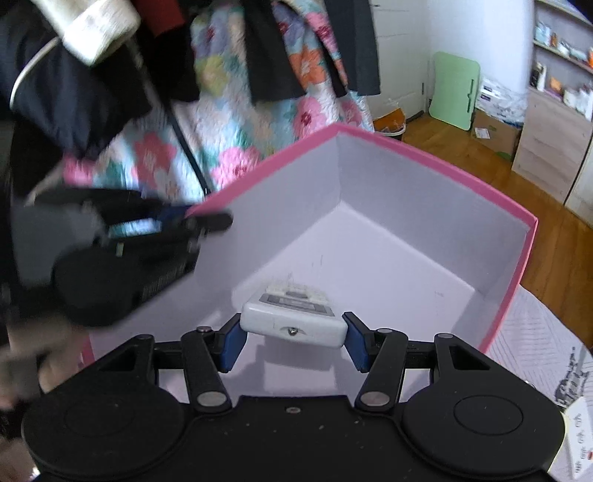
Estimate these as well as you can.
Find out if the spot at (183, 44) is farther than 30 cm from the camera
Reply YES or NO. YES
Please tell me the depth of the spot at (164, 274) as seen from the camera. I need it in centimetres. About 13.7 cm
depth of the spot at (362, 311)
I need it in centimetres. About 24.3 cm
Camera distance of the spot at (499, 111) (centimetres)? About 126.1 cm
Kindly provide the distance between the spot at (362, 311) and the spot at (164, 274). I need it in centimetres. About 17.4 cm
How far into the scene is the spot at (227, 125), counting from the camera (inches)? About 25.6 in
